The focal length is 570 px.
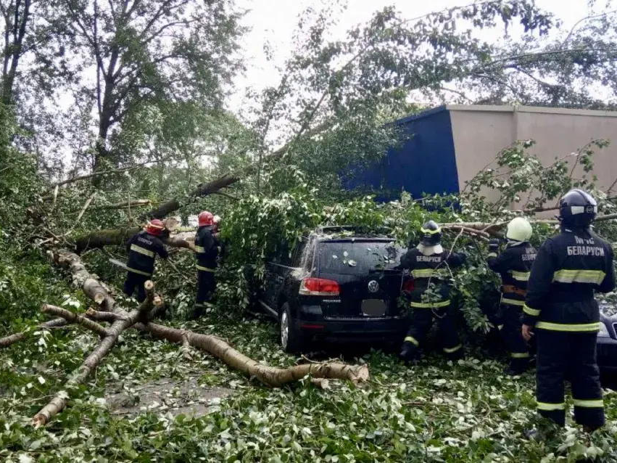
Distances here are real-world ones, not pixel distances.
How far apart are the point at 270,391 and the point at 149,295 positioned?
2281mm

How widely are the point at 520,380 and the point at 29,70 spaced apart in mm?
18413

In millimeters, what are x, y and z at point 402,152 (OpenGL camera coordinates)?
(1906, 1620, -11623)

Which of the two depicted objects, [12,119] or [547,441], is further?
[12,119]

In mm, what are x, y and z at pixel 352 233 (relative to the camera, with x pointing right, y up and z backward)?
(509, -21, -6667)

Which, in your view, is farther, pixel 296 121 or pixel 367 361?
pixel 296 121

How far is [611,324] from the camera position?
17.7ft

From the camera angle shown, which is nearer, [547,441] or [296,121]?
[547,441]

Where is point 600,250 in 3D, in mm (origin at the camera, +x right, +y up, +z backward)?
(2113, -134, -4149)

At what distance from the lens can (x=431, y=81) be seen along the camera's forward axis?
10324 mm

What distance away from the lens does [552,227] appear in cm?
700

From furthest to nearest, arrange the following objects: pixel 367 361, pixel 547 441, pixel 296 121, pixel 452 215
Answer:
pixel 296 121 → pixel 452 215 → pixel 367 361 → pixel 547 441

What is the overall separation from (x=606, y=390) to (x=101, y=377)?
4.71m

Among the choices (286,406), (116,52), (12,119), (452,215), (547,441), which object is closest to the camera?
(547,441)

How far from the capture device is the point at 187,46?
18.7 meters

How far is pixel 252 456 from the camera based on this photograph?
353 centimetres

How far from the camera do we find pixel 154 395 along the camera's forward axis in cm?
521

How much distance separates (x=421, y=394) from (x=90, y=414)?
269 cm

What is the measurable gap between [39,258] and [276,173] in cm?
499

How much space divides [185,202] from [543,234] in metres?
6.85

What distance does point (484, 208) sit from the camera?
804cm

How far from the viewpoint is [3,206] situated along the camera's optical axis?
1033 centimetres

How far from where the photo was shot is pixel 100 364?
575 centimetres
